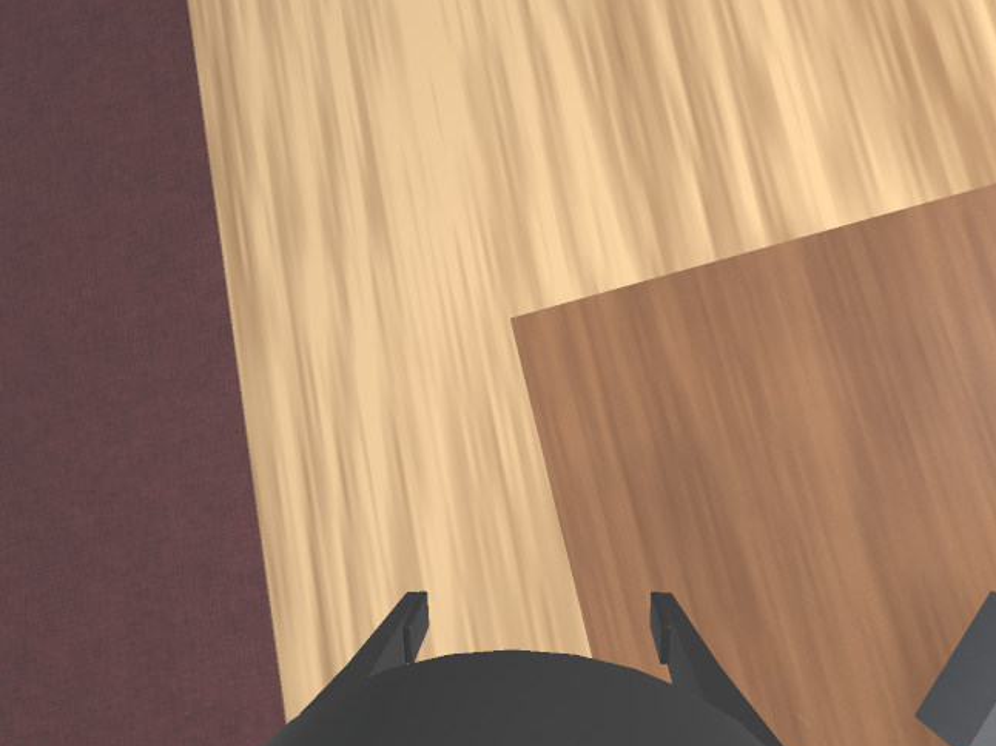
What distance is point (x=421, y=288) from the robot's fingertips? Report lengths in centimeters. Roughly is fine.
11cm

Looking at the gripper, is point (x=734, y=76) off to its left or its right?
Right

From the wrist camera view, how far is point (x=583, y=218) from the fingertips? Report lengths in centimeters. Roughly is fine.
12cm

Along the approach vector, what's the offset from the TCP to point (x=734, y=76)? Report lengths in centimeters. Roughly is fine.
6cm

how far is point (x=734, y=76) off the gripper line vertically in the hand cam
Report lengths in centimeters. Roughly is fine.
16cm up

